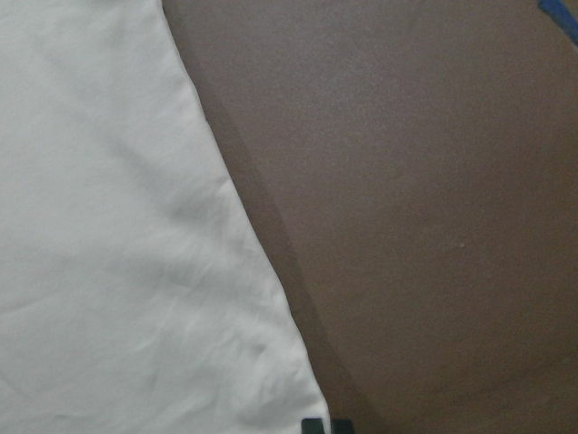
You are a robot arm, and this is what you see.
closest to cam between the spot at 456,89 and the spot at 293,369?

The spot at 293,369.

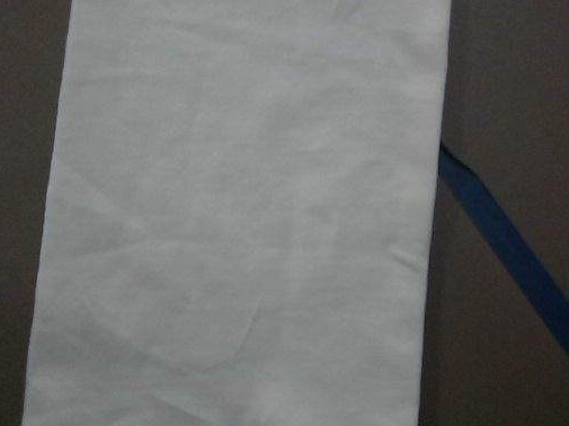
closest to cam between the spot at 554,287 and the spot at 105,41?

The spot at 554,287.

